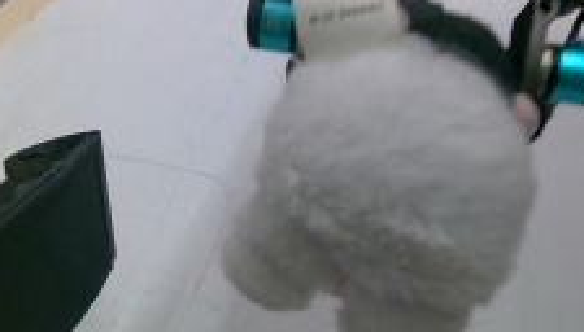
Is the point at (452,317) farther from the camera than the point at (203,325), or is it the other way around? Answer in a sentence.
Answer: Of the point at (452,317) and the point at (203,325), the camera is farther from the point at (203,325).
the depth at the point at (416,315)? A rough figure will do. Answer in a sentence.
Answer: From the lens, the point at (416,315) is about 4 in away.
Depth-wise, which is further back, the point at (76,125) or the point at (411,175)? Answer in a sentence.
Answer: Between the point at (76,125) and the point at (411,175), the object deeper in the scene is the point at (76,125).
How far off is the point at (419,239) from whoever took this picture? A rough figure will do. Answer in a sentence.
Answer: The distance from the camera to the point at (419,239) is 3 in.
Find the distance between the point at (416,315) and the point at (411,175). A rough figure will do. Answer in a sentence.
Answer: The estimated distance from the point at (411,175) to the point at (416,315) is 1 in.
